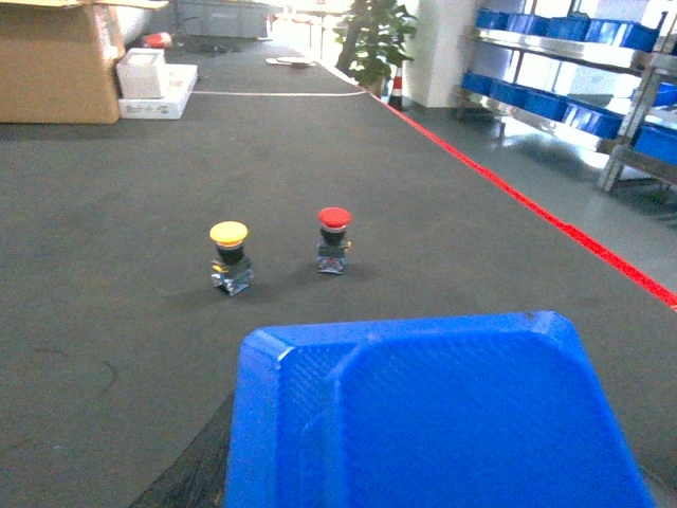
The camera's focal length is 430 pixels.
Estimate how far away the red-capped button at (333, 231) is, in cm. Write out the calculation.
True span ≈ 8.6 cm
Endpoints: (332, 274), (335, 206)
Span in the image = √((335 − 332)² + (274 − 206)²) = 68 px
Depth = focal length × true span ÷ span in the image = 430 × 8.6 ÷ 68 = 54.4 cm
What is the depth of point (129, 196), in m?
0.711
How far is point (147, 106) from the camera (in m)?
1.061
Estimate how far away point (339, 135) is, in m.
1.076
